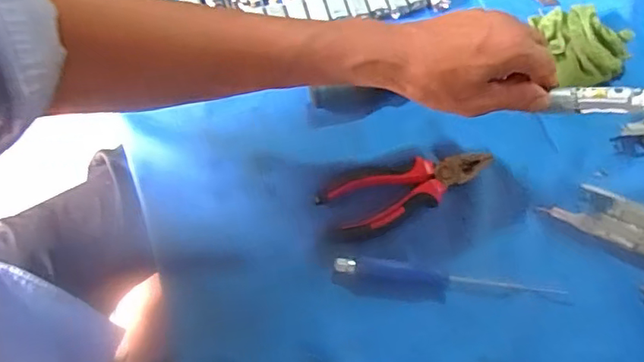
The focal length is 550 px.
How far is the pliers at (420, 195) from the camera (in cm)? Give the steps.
Edge pixels: (319, 204), (470, 152)
Physical span parallel to the image plane ≈ 13.8 cm
Apparent span = √((470 - 319)² + (204 - 152)²) = 160 px
Depth = focal length · physical span / apparent span = 550 · 13.8 / 160 = 47.4 cm
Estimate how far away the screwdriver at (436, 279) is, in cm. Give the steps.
Edge pixels: (334, 261), (566, 294)
Physical span parallel to the image plane ≈ 18.7 cm
Apparent span = √((566 - 334)² + (294 - 261)²) = 234 px
Depth = focal length · physical span / apparent span = 550 · 18.7 / 234 = 44.0 cm
